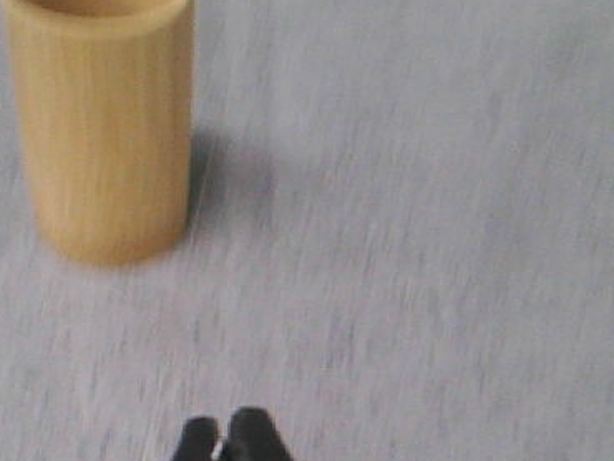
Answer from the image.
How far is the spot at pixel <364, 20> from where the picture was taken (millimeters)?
593 millimeters
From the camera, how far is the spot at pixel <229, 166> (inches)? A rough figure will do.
18 inches
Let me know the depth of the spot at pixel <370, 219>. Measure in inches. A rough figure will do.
17 inches
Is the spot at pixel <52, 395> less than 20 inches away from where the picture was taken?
yes
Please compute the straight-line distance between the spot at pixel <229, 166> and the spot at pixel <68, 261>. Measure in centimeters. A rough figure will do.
11 centimeters
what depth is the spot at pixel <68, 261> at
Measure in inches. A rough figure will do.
15 inches
